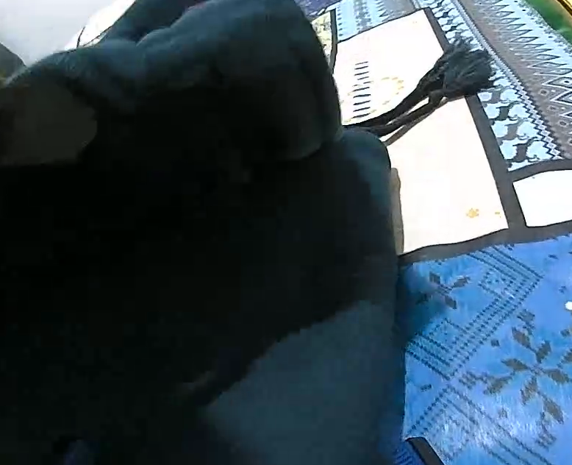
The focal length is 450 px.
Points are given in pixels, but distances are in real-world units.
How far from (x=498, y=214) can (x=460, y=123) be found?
6.7 cm

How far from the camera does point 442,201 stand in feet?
0.57

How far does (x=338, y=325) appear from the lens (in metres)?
0.12

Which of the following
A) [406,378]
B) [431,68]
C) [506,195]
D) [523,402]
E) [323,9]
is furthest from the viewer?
[323,9]

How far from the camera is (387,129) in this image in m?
0.23

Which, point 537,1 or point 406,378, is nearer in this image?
point 406,378

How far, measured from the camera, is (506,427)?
9.8 centimetres

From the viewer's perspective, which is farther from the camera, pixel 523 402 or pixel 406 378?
pixel 406 378

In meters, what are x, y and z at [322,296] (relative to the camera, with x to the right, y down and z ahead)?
(0.011, 0.019, 0.130)

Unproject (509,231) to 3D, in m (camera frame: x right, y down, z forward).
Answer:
(0.080, -0.004, 0.148)

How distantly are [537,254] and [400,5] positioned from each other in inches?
12.34

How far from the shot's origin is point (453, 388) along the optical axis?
0.12 meters

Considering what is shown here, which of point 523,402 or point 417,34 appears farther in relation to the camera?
point 417,34

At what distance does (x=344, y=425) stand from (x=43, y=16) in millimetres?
1573

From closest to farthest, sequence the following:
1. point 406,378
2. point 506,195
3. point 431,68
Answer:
point 406,378, point 506,195, point 431,68

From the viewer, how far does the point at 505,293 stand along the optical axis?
0.429ft

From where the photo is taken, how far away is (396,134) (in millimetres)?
223

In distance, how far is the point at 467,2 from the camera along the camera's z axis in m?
0.30

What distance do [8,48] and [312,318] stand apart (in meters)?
1.64

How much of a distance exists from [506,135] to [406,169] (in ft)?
0.17

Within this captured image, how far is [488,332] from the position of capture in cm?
12.3

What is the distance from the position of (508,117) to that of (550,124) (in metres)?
0.02

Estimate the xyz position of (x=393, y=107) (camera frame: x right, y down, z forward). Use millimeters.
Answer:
(60, -71, 241)
